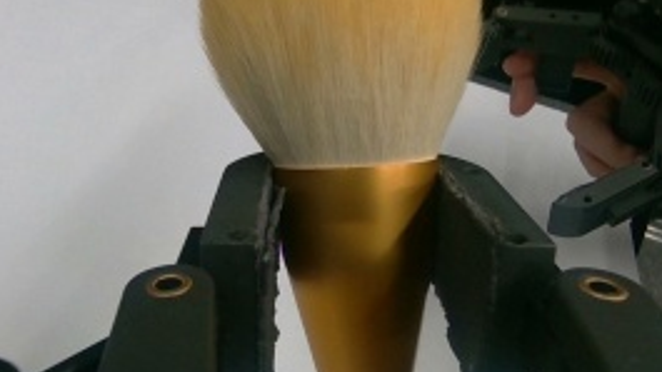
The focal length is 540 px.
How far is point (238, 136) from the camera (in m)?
0.344
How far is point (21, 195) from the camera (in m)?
0.279
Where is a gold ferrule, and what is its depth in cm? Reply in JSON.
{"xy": [360, 290], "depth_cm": 8.4}
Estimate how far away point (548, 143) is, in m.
0.406
